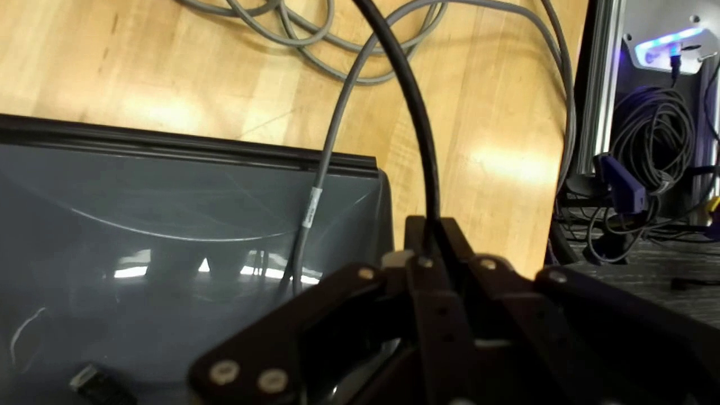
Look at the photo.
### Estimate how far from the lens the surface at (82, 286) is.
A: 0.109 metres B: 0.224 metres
B

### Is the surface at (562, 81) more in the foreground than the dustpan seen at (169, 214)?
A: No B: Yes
A

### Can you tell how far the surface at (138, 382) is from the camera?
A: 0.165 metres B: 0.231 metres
B

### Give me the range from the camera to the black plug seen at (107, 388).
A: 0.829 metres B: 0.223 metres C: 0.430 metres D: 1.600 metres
B

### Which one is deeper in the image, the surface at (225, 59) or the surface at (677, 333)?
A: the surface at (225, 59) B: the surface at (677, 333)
A

